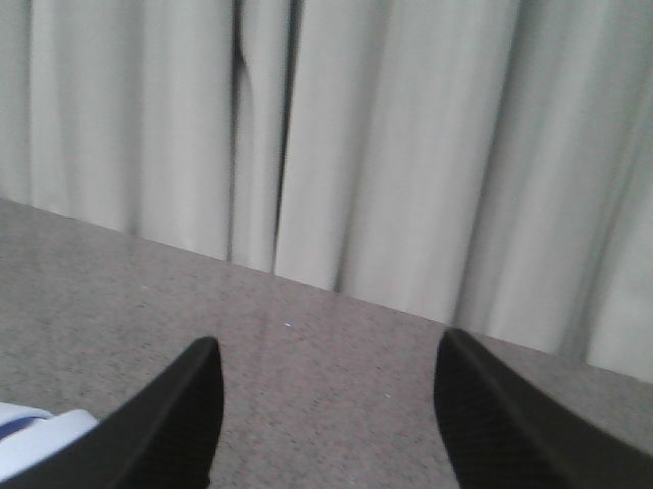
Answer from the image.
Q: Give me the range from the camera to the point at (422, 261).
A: 0.651 m
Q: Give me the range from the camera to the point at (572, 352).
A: 0.648 m
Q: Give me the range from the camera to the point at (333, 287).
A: 0.716 m
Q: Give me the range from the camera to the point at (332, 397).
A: 0.509 m
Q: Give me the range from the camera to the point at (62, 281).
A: 0.639 m
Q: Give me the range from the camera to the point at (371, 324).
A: 0.646 m
